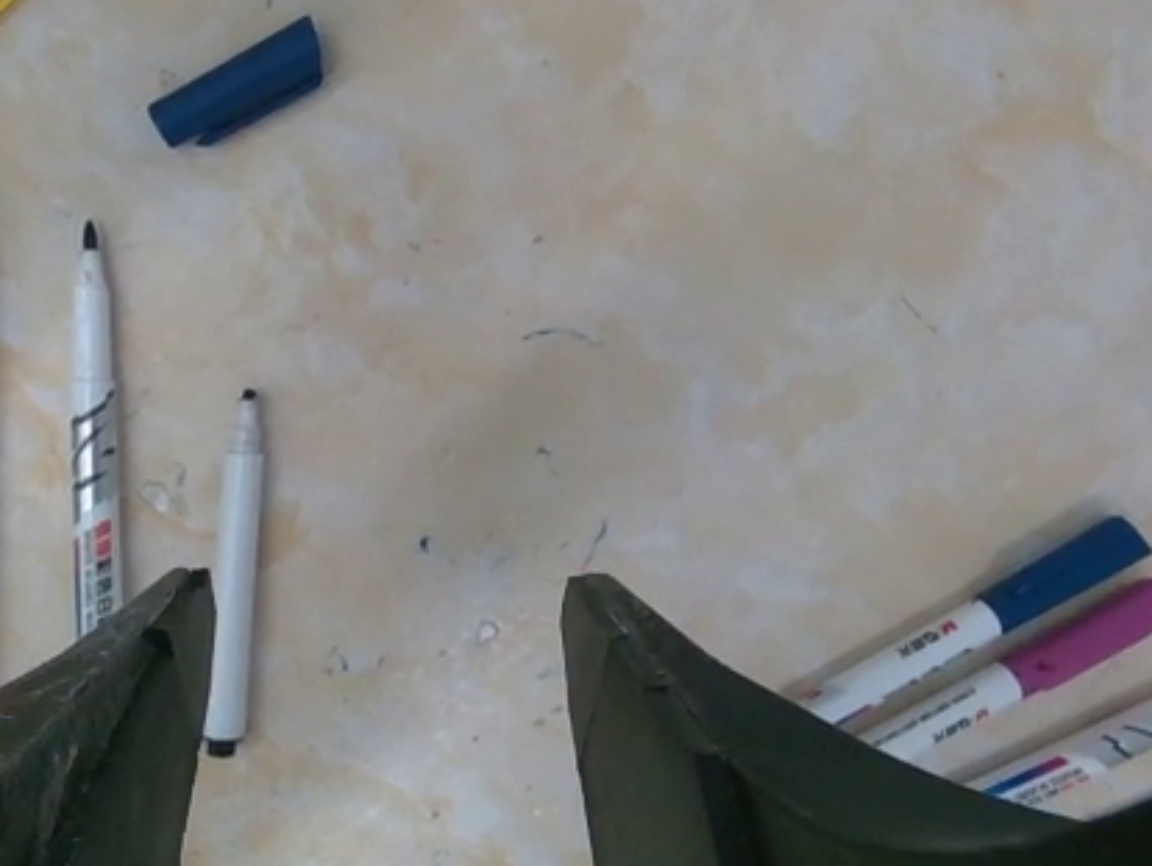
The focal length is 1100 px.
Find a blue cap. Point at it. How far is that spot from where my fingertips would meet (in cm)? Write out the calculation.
Where the fingertips would meet: pixel (392, 589), depth ≈ 14.9 cm
Blue cap: pixel (274, 71), depth ≈ 24.2 cm
Forward = object depth − fingertip depth = 24.2 − 14.9 = 9.3 cm
Right of the fingertips ≈ -2.9 cm
Down from the fingertips ≈ -10.2 cm
Distance = √(forward² + right² + down²) = √(9.3² + (-2.9)² + (-10.2)²) = 14.1 cm
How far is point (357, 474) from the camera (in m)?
0.258
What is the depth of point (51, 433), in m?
0.255
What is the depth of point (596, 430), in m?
0.260
